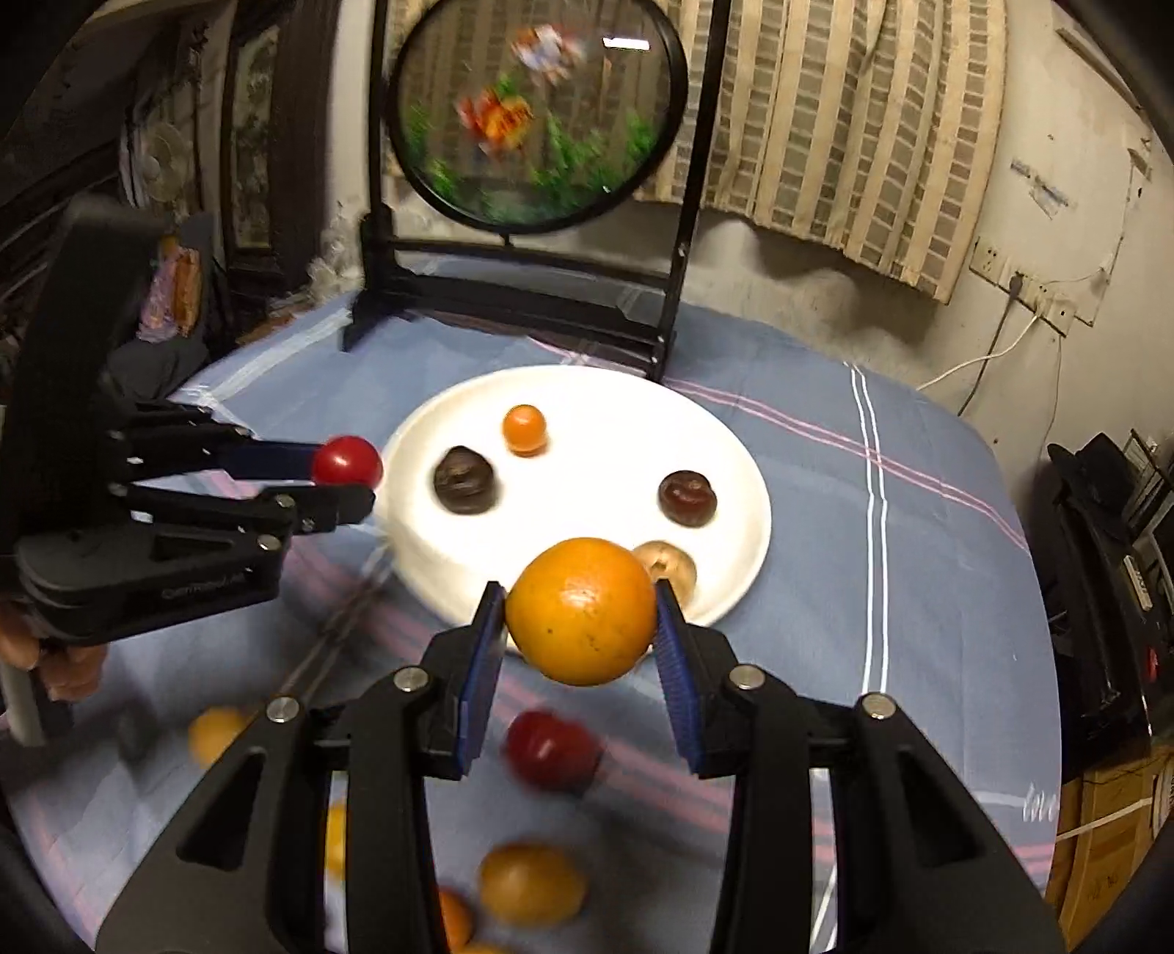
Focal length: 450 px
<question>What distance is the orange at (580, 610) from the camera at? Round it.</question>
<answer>4 inches</answer>
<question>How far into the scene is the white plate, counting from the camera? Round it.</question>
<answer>14 inches</answer>
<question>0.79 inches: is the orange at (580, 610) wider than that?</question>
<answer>Yes</answer>
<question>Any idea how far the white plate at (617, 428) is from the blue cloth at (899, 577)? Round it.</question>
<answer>10 inches</answer>
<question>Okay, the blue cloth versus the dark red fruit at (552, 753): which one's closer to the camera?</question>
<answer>The dark red fruit</answer>
